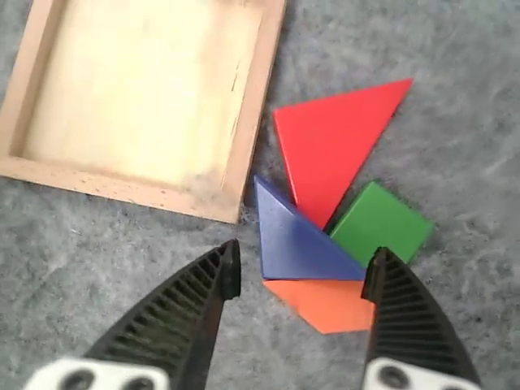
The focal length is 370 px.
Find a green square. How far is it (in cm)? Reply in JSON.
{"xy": [378, 219], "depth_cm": 16.9}
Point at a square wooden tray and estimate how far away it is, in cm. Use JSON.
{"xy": [134, 101], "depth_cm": 18.2}
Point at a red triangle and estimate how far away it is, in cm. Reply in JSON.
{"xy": [327, 134], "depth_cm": 17.3}
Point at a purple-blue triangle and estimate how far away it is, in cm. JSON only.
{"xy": [296, 251], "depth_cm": 16.3}
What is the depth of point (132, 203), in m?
0.178
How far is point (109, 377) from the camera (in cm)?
7.0
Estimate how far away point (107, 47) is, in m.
0.185
